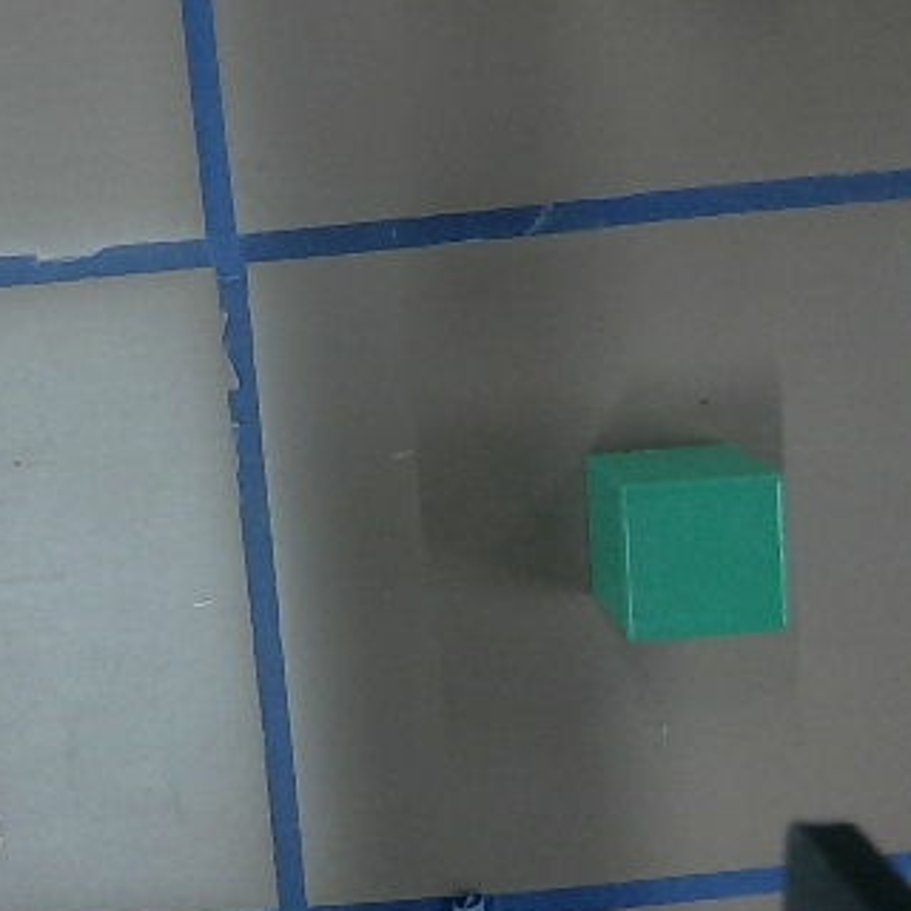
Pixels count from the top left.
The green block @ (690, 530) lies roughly 26.3cm from the fingertips.
